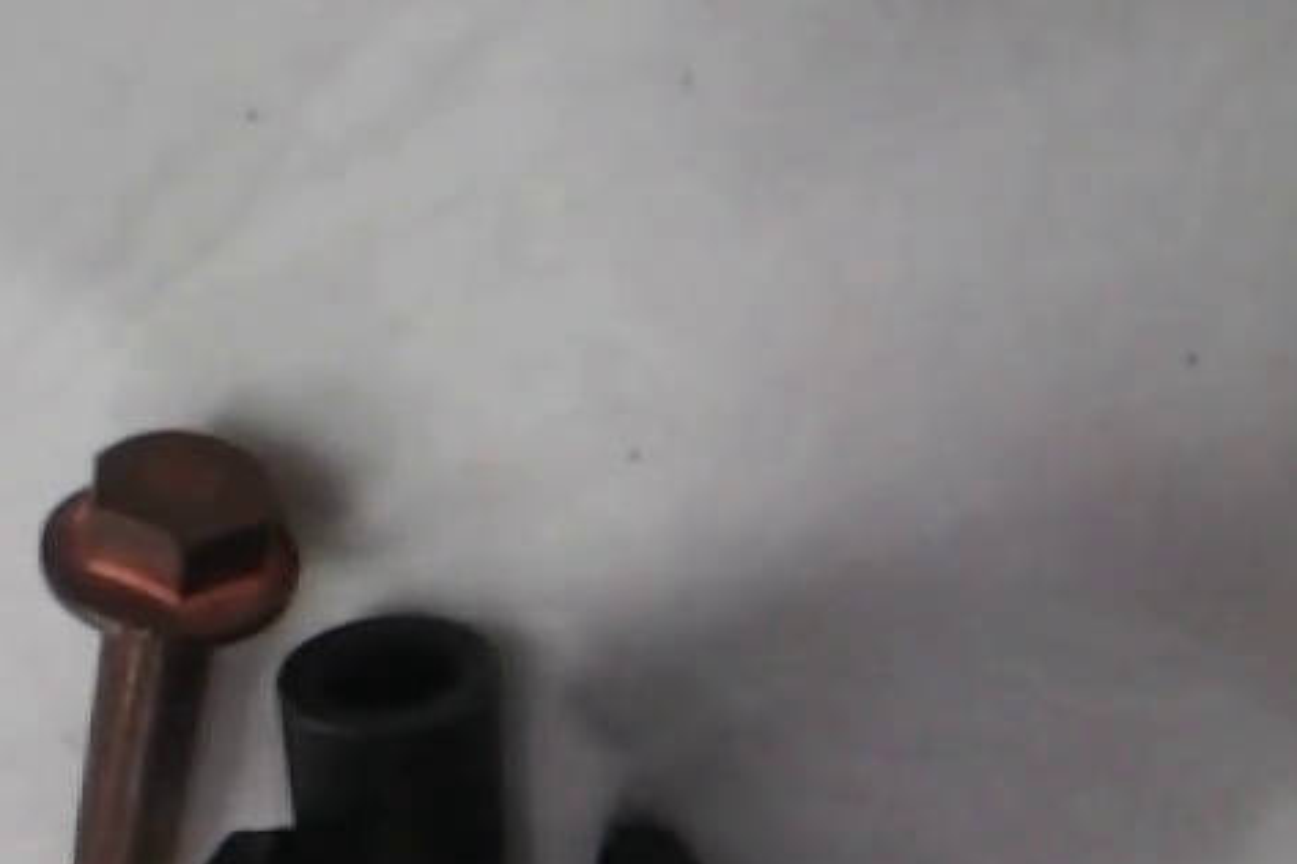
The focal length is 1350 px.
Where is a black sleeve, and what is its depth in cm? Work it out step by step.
Location: (398, 736)
Endpoints: (300, 850), (510, 827)
Size in the image = √((510 − 300)² + (850 − 827)²) = 211 px
Actual size ≈ 1.7 cm
Depth = focal length × actual size ÷ size in the image = 1350 × 1.7 ÷ 211 = 10.9 cm
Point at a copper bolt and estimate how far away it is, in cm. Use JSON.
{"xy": [138, 706], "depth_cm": 11.0}
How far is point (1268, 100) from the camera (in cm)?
8.1
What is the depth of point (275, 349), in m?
0.107
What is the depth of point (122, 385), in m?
0.112
